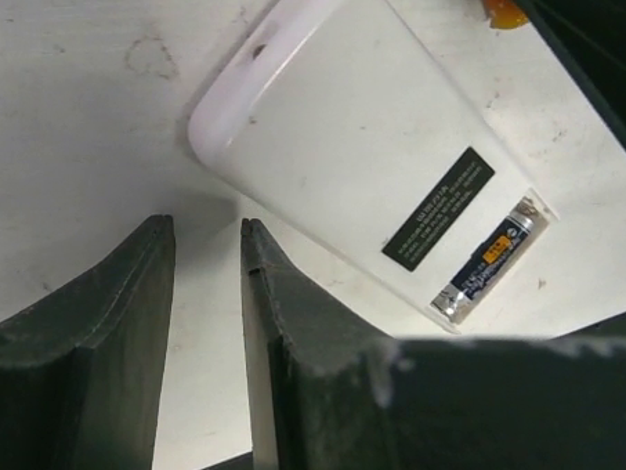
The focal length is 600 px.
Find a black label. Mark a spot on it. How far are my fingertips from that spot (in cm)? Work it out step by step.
Where the fingertips would meet: pixel (205, 227), depth ≈ 14.9 cm
Black label: pixel (451, 196), depth ≈ 16.5 cm
Forward = object depth - fingertip depth = 16.5 - 14.9 = 1.6 cm
Right of the fingertips ≈ 6.7 cm
Down from the fingertips ≈ -0.7 cm
Total distance = √(forward² + right² + down²) = √(1.6² + 6.7² + (-0.7)²) = 6.9 cm
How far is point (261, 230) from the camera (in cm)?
13.2
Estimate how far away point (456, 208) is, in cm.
16.8
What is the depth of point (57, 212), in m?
0.14
